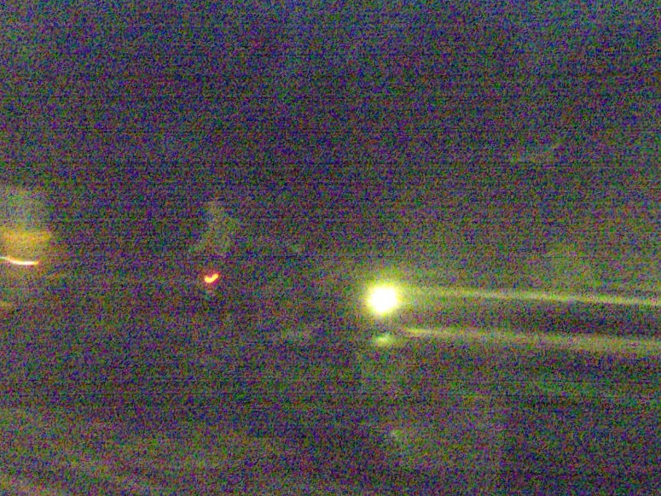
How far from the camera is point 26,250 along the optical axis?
35818 millimetres

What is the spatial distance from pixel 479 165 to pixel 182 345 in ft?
126

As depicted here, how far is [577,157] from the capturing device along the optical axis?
169 feet

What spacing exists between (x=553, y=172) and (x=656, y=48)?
1931 centimetres

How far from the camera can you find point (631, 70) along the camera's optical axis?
6362 cm

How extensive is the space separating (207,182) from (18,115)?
832 inches

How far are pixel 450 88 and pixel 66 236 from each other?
29.2 meters

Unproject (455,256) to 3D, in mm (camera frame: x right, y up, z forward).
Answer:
(6629, -428, 45987)

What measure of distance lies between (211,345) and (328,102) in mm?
53944

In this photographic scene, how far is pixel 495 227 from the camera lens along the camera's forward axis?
46292mm

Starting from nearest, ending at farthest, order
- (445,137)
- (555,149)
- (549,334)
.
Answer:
(549,334), (555,149), (445,137)

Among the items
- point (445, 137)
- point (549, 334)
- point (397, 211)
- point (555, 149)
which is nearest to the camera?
point (549, 334)

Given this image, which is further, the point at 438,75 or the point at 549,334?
the point at 438,75

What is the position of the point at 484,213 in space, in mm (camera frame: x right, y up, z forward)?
(8324, 1840, 47116)

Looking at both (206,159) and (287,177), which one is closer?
(206,159)

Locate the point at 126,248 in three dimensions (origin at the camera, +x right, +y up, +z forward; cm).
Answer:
(-1230, -3, 5052)

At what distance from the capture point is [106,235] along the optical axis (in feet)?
172

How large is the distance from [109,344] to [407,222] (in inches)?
1291

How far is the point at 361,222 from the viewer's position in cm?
4778

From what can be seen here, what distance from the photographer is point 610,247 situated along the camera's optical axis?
150ft

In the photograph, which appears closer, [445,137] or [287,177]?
[445,137]

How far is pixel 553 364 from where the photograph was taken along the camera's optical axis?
14513mm

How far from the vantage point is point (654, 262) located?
46.1 m
